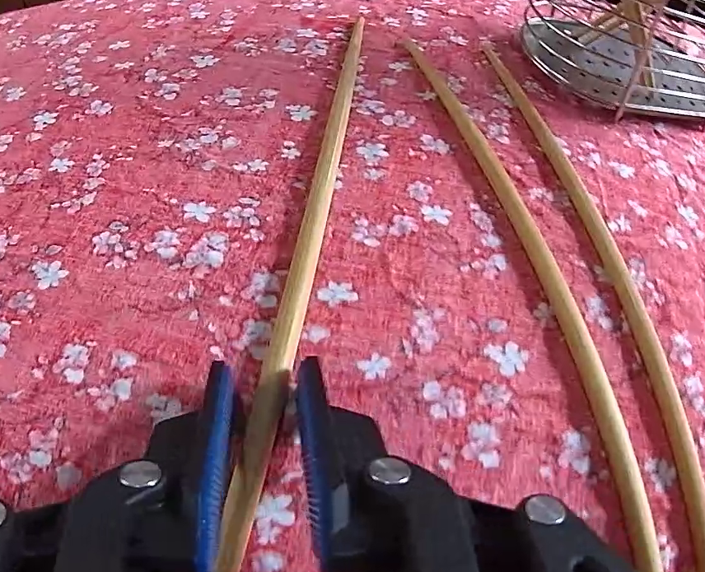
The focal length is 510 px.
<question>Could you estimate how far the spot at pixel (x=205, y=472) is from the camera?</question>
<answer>3.0 inches</answer>
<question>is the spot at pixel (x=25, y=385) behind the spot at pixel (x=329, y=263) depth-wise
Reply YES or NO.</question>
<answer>NO</answer>
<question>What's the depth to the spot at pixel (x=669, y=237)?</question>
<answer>6.9 inches</answer>
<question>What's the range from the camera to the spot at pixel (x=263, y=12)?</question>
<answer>9.6 inches</answer>
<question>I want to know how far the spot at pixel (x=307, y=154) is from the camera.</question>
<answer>7.1 inches</answer>
